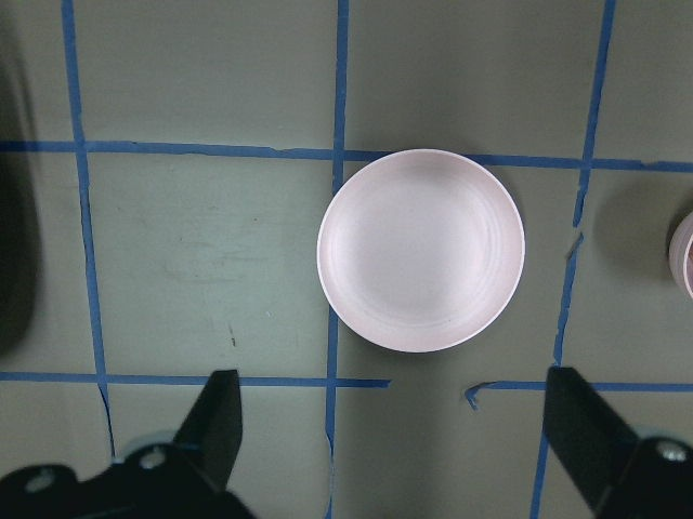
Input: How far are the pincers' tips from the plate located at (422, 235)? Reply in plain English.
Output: 33.9 cm away.
